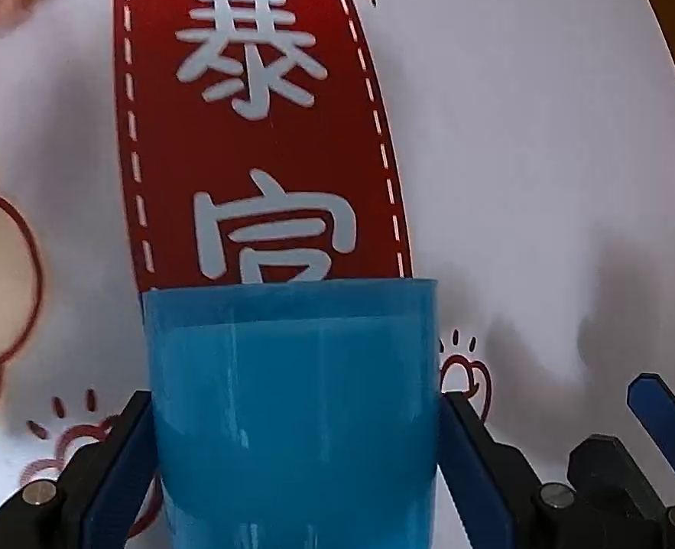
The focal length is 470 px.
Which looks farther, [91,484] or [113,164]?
[113,164]

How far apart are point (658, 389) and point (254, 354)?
0.174 metres

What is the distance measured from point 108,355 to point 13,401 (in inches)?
1.24

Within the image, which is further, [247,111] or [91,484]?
[247,111]

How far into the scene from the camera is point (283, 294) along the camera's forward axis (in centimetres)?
8.7

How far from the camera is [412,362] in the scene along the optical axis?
98 millimetres

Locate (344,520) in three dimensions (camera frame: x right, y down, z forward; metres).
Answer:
(0.002, 0.050, 0.088)

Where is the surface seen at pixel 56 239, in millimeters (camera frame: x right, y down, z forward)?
(-77, -10, 113)

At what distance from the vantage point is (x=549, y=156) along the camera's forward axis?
223 millimetres

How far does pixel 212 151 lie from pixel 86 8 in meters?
0.068

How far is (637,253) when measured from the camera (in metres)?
0.269

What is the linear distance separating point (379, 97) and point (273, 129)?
0.157 ft

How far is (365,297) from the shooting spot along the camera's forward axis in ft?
0.298

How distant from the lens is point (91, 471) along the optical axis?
0.255 ft

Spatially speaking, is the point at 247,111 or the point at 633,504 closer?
the point at 633,504

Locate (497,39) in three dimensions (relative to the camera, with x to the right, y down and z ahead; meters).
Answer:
(0.086, -0.122, 0.214)

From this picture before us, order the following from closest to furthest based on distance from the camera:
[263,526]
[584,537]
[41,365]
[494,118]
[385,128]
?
[584,537] < [263,526] < [41,365] < [385,128] < [494,118]

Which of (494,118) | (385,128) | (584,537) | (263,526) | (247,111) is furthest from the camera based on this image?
(494,118)

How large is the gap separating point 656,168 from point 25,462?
420 mm

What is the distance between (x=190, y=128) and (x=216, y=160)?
0.52 inches

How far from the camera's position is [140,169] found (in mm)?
126

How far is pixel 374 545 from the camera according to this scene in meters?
0.091

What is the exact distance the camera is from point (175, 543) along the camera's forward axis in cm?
9.8
